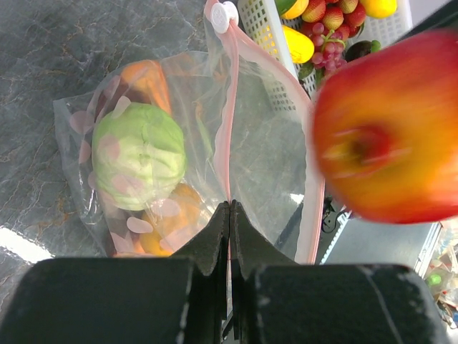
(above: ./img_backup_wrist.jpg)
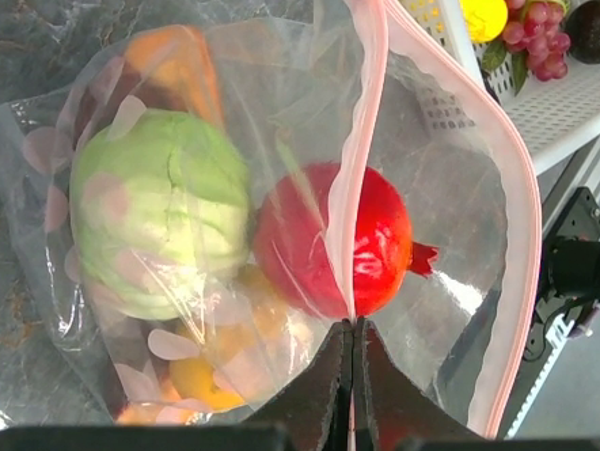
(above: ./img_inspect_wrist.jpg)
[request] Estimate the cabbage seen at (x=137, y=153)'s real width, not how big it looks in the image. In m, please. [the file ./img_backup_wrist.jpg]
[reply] About 0.085 m.
